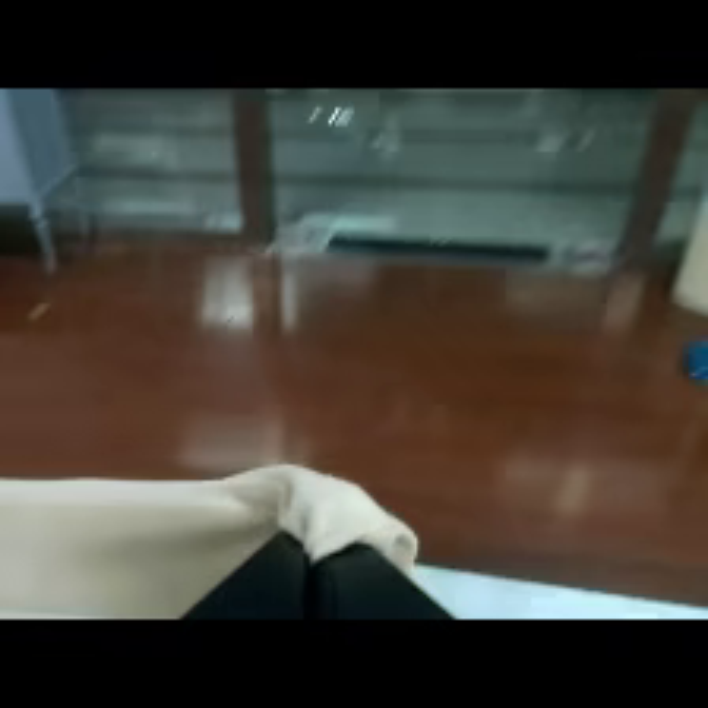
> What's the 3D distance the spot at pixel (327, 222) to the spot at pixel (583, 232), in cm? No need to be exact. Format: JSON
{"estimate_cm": 33}
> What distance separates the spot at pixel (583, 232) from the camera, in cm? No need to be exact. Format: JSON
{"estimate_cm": 93}
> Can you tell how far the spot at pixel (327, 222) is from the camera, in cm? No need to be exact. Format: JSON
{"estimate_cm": 99}
